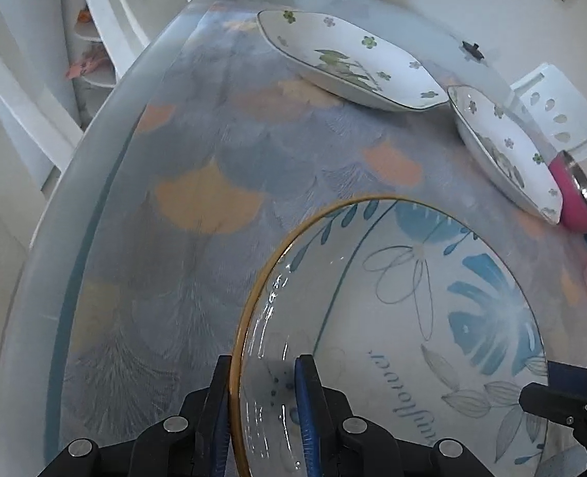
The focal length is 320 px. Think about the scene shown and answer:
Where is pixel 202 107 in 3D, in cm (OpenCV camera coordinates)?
(-6.0, -9.3, 20.0)

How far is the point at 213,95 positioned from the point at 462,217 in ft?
0.683

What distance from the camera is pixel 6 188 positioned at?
17.5 centimetres

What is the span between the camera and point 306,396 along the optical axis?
87mm

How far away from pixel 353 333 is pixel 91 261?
13.0cm

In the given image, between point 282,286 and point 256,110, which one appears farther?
point 256,110

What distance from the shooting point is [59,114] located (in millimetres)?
225

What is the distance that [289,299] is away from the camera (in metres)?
0.134

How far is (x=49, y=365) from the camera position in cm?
10.0

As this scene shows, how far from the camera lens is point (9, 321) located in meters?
0.104

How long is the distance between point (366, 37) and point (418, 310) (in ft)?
1.041

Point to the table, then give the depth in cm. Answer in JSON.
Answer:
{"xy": [175, 155], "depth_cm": 17.2}

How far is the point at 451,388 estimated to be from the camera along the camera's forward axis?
14.5 centimetres

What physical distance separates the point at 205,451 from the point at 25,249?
0.247 metres

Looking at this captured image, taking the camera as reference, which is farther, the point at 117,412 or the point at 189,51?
the point at 189,51

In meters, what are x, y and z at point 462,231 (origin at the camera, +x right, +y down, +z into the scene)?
(0.103, -0.007, 0.174)

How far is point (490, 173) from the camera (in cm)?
26.0

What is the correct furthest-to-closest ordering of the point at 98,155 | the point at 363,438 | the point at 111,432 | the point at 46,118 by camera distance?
1. the point at 46,118
2. the point at 98,155
3. the point at 111,432
4. the point at 363,438
